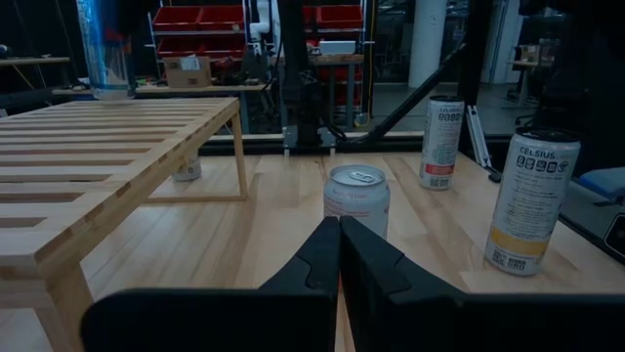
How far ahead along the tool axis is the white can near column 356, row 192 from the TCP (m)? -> 0.168 m
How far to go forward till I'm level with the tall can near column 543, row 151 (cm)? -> 18.9 cm
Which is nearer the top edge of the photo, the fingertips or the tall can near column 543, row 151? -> the tall can near column 543, row 151
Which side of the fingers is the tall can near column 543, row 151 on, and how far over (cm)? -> right by 20.4 cm
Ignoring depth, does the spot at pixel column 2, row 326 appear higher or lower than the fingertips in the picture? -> lower
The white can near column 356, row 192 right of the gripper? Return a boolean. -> true
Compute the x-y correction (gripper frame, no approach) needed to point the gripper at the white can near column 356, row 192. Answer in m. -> right by 0.027 m; down by 0.053 m
